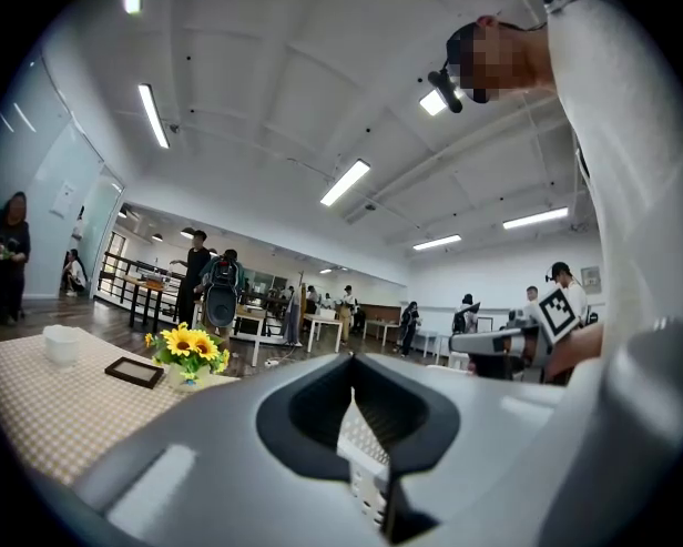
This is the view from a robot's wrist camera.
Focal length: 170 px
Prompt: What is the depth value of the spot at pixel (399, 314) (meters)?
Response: Approximately 5.021 meters

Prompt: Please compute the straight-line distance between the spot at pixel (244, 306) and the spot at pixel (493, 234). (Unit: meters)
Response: Approximately 5.390 meters

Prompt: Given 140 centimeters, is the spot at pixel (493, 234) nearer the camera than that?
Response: No

